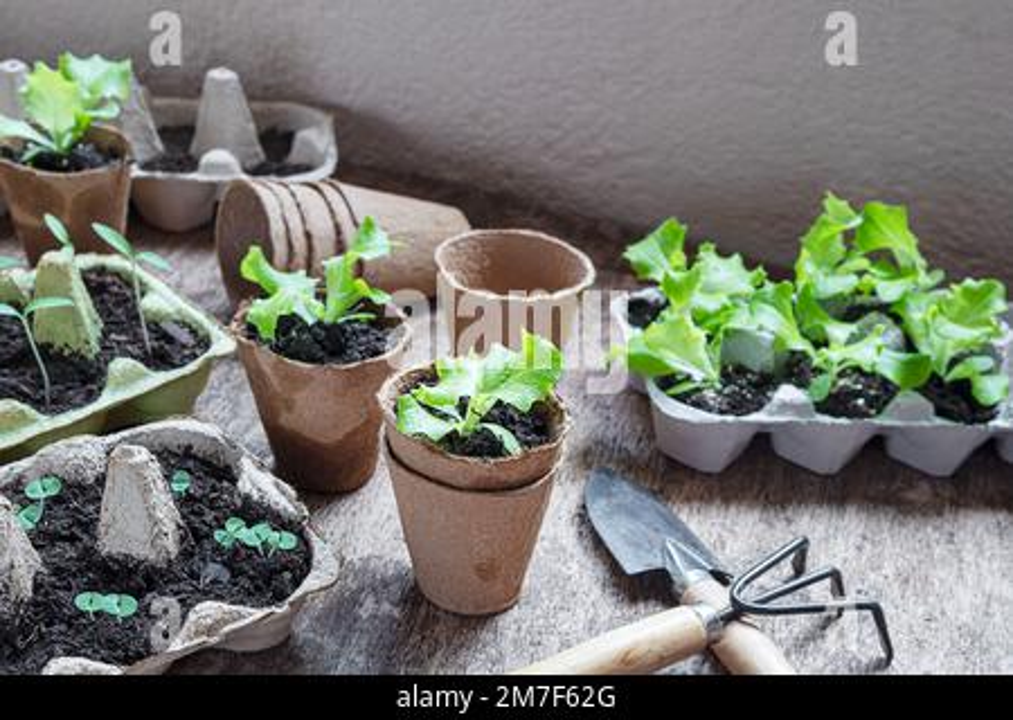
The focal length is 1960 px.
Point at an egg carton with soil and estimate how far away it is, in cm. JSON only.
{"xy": [219, 147], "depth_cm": 119.2}
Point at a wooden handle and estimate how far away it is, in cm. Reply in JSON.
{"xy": [633, 646], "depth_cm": 83.9}
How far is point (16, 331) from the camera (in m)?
0.990
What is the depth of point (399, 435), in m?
0.874
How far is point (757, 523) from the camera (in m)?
0.974
